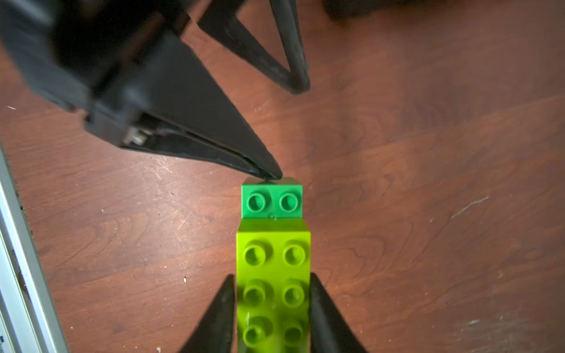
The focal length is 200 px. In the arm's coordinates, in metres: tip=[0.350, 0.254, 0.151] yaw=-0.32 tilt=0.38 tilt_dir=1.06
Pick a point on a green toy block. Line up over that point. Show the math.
Green toy block: at (269, 199)
Going straight down, the gripper lands at: (274, 286)
Error right in the picture ≈ -0.002 m
Error up in the picture ≈ 0.037 m
Picture right, in the arm's axes = (cos(yaw), sin(yaw)) = (cos(-0.32), sin(-0.32)) = (0.949, -0.315)
Picture up, in the arm's axes = (-sin(yaw), cos(yaw)) = (0.315, 0.949)
Move = error right × picture right + error up × picture up = -0.002 × (0.949, -0.315) + 0.037 × (0.315, 0.949) = (0.010, 0.036) m
Goal = tip + move = (0.350, 0.254) + (0.010, 0.036) = (0.360, 0.290) m
Length of the move = √(0.010² + 0.036²) = 0.037 m
Lined up before moving (within 0.02 m)? 0.037 ≥ 0.02, so no
